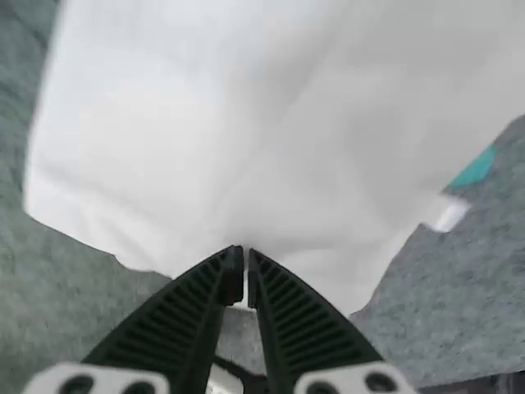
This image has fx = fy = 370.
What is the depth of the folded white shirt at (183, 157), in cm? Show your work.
Physical size ~ 25.0 cm
Endpoints: (26, 157), (472, 157)
Size in the image = 472 - 26 = 446 px
Distance = focal length * physical size / size in the image = 370 * 25.0 / 446 = 20.7 cm
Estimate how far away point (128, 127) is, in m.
0.205
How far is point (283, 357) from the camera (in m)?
0.083
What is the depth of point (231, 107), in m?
0.197
